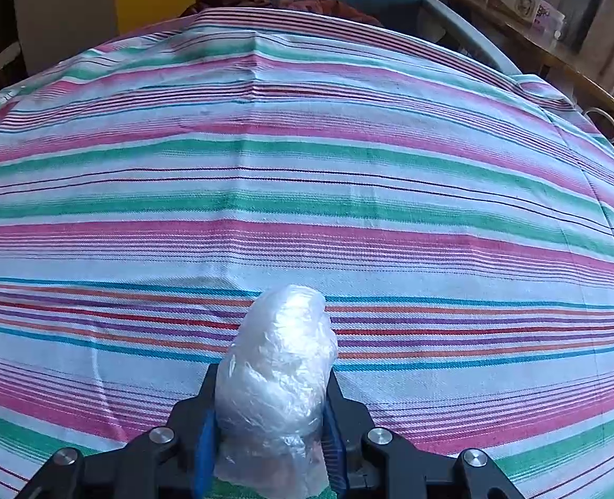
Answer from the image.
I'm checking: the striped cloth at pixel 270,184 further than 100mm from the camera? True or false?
true
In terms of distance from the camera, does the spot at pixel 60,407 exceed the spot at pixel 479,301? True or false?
false
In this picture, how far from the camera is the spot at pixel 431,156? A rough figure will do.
200mm
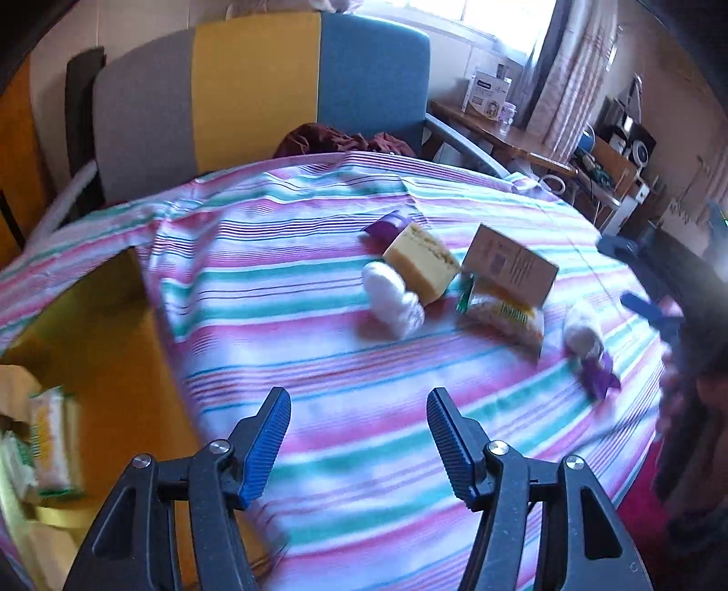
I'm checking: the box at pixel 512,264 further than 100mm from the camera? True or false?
true
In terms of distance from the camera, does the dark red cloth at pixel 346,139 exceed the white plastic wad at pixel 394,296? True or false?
true
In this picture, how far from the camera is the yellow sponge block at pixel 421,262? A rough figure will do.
242mm
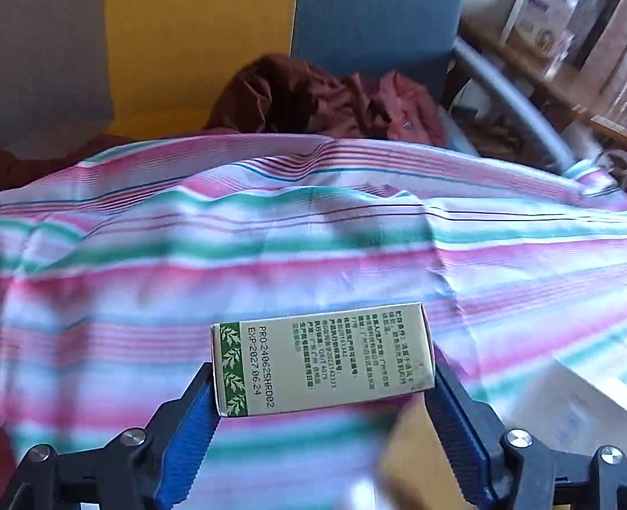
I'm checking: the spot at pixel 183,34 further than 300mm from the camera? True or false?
true
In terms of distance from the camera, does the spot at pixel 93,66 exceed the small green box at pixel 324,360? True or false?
true
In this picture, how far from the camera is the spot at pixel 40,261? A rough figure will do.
216mm
